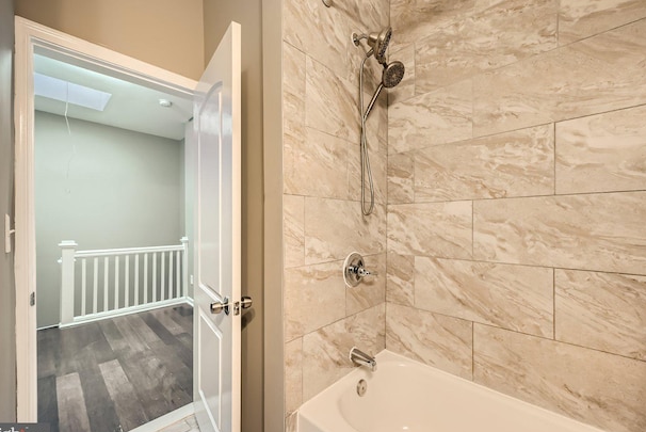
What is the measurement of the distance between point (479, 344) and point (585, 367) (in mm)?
369

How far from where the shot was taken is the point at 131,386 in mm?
1957

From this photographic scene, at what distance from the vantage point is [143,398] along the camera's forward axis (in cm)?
183

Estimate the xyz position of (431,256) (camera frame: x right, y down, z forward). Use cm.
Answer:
(60, 23, 144)

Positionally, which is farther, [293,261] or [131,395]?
[131,395]

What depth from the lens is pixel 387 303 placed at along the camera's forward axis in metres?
1.61

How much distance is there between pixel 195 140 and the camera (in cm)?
160

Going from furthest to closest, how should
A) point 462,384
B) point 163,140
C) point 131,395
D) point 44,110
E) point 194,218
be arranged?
point 163,140
point 44,110
point 131,395
point 194,218
point 462,384

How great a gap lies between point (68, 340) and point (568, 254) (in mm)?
4233

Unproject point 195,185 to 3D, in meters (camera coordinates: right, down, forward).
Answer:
(-0.79, -0.19, 1.59)

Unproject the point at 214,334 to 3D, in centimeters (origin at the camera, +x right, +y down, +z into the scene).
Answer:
(-52, 57, 123)

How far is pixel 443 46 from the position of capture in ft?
4.65

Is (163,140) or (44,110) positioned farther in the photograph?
(163,140)

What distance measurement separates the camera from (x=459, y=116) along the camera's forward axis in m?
1.36

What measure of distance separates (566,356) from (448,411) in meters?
0.60

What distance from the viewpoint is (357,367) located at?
1.39 m

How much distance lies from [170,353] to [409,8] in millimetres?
3361

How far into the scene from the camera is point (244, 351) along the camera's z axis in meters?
1.27

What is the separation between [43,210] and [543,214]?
497 cm

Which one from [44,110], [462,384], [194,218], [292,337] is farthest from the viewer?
[44,110]

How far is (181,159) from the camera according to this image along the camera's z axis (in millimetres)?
4446

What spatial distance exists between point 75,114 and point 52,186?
984mm

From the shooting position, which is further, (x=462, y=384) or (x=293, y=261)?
(x=462, y=384)
